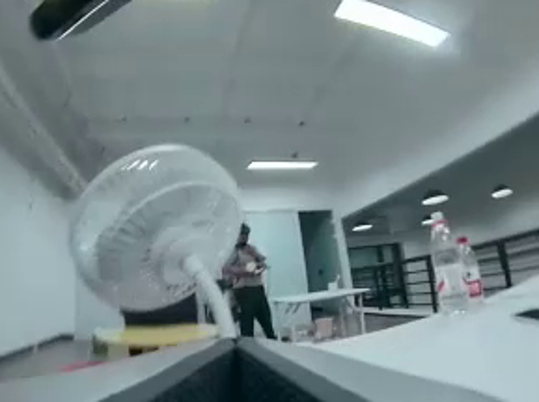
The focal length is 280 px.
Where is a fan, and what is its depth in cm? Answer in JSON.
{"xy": [155, 218], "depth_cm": 19.5}
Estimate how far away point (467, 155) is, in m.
2.864
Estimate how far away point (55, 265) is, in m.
3.930
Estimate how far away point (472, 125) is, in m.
2.735
